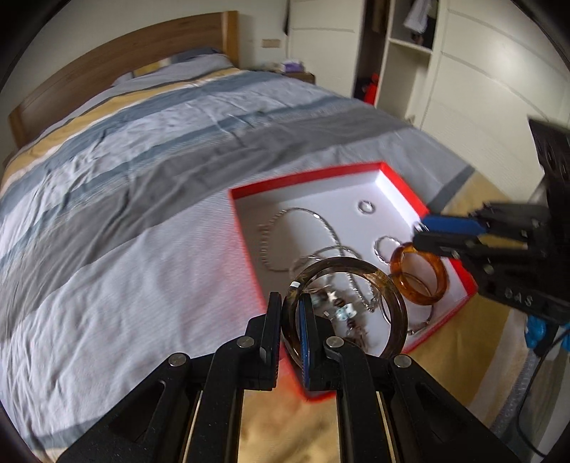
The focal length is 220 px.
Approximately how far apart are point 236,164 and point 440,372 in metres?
0.372

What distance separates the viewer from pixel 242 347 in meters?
0.075

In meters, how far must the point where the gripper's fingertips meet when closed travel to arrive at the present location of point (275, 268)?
0.081

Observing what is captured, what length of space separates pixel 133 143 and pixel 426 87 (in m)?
1.313

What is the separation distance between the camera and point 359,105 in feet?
1.758

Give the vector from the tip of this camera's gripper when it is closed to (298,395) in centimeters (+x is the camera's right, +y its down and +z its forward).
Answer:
(0.7, 8.5, 1.1)

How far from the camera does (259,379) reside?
6.6cm

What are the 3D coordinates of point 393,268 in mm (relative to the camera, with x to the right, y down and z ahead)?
(104, 26, 202)

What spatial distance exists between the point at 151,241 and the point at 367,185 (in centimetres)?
28.9

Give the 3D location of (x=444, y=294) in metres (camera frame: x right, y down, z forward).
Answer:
(0.173, 0.058, 0.197)

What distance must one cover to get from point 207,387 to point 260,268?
15.7cm

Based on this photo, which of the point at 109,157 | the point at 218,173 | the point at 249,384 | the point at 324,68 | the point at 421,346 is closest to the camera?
the point at 249,384

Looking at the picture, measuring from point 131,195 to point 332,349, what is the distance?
1.156 ft

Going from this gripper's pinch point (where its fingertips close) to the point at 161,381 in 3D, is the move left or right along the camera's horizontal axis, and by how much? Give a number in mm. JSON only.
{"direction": "left", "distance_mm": 42}

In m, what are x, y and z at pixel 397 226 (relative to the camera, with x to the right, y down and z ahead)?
(0.135, -0.021, 0.250)

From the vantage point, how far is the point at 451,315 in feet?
0.504

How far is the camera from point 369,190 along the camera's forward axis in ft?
0.923

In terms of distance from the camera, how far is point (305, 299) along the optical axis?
0.366ft

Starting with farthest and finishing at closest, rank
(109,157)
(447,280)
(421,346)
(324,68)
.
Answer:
(324,68) → (109,157) → (447,280) → (421,346)

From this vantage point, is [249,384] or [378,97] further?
[378,97]

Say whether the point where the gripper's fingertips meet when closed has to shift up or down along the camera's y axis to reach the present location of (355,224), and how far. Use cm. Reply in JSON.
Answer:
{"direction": "up", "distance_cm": 5.6}

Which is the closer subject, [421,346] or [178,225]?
[421,346]

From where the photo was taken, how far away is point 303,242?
0.752ft

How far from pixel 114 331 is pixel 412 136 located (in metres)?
0.651

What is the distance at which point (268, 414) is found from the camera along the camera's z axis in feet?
0.426

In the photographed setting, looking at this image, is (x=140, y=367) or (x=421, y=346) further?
(x=421, y=346)

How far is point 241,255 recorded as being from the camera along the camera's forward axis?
8.61 inches
